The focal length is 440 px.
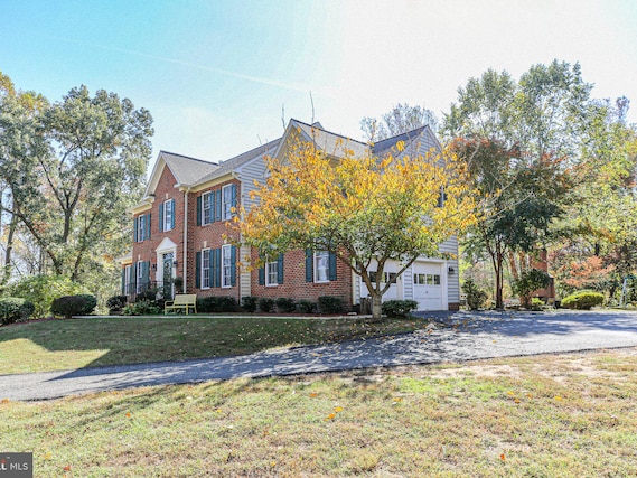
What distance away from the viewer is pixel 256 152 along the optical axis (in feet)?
71.7

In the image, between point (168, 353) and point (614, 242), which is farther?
point (614, 242)

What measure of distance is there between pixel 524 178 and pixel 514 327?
10658mm

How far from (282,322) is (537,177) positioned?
13957mm

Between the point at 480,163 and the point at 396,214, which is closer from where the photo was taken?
the point at 396,214

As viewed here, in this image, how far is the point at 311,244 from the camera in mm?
11889

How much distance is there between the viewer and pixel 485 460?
3504 mm

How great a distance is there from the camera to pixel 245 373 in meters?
7.14

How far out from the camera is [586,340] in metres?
8.44

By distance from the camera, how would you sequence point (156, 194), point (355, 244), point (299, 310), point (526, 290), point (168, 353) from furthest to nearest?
1. point (156, 194)
2. point (526, 290)
3. point (299, 310)
4. point (355, 244)
5. point (168, 353)

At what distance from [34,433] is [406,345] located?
672 cm

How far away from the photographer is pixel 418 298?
17.8 m

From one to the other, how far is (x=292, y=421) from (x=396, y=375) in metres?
2.16

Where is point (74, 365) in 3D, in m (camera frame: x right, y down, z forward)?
(-5.36, 2.78, 9.63)

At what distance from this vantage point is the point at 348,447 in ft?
12.5

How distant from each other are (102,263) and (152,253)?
24.9 feet

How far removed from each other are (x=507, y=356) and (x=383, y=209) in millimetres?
4765

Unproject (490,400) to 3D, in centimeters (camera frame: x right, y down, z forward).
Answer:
(186, 174, 478)

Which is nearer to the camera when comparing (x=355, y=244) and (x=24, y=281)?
(x=355, y=244)

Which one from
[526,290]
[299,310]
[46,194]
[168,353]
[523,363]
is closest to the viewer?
[523,363]

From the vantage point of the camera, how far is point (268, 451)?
382cm

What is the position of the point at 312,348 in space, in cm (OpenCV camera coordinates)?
(-13, 245, 984)

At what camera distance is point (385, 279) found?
16.2 m
